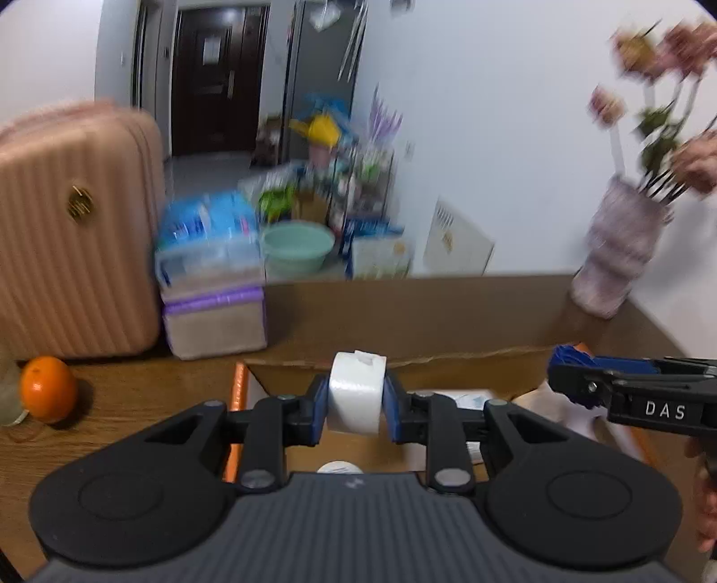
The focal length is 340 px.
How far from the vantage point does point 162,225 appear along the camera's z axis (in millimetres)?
278

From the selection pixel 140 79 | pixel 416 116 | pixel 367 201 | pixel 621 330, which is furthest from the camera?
pixel 140 79

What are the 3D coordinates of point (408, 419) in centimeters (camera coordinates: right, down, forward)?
(1.6, 3.8, 10.1)

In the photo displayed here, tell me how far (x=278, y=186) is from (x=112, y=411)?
2.27 m

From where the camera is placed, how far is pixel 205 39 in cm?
281.2

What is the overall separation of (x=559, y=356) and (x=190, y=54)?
453.9 cm

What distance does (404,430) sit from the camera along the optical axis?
0.327ft

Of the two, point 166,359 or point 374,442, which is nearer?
point 374,442

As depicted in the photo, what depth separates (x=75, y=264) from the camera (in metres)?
0.20

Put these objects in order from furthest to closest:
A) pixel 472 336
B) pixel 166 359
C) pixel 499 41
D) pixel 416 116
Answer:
pixel 416 116, pixel 499 41, pixel 472 336, pixel 166 359

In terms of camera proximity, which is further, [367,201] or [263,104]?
[263,104]

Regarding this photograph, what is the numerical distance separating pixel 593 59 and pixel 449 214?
0.88 metres

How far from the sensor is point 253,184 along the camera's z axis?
2.28m

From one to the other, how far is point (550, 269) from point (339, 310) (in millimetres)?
732

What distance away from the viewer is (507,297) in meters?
0.49

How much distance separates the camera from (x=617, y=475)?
0.05 metres

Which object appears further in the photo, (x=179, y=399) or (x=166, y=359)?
(x=166, y=359)

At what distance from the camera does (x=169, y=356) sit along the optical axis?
304 mm

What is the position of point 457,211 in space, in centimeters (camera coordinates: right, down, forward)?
(40.2, -34.8, 127.2)

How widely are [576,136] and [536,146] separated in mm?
158

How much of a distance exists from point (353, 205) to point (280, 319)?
1.61m

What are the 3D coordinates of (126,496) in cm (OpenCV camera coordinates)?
(-4.4, 3.8, 4.4)

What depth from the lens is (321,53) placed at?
2102 millimetres
